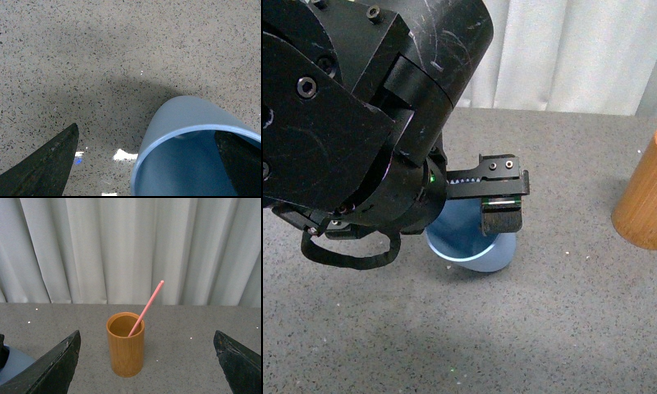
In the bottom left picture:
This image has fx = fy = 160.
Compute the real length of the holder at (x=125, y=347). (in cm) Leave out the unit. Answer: 14.9
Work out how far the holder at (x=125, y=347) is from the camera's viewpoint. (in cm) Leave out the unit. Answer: 32.6
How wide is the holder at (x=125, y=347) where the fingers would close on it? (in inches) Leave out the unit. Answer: 3.0
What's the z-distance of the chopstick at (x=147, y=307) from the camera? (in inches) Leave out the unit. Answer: 13.4
